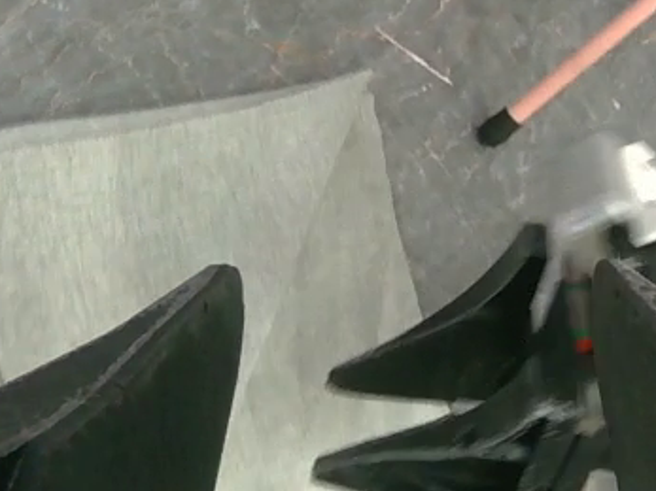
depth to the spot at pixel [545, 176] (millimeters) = 584
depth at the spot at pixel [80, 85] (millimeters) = 382
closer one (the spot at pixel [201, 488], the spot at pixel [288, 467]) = spot at pixel [201, 488]
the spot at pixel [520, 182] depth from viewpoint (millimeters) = 566
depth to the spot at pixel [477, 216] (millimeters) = 532
